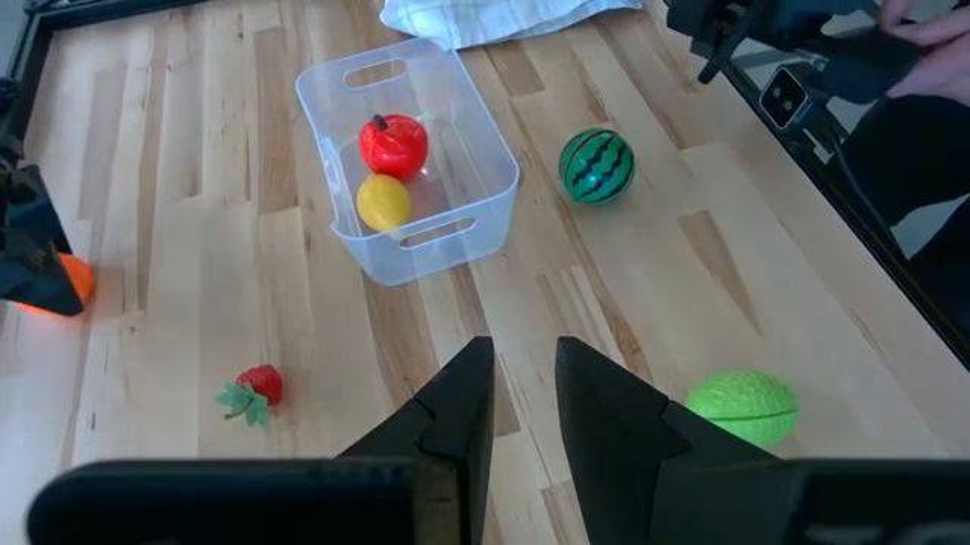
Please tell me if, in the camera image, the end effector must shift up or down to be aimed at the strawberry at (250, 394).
down
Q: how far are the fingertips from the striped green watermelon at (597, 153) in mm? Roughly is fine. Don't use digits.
three hundred eighteen millimetres
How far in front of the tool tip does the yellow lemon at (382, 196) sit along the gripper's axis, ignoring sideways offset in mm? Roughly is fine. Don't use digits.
two hundred ninety-one millimetres
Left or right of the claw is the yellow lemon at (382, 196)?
left
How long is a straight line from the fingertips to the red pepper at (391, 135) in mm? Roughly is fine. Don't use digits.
three hundred thirty-nine millimetres
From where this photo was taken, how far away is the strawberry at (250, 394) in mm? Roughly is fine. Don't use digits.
three hundred thirty-one millimetres
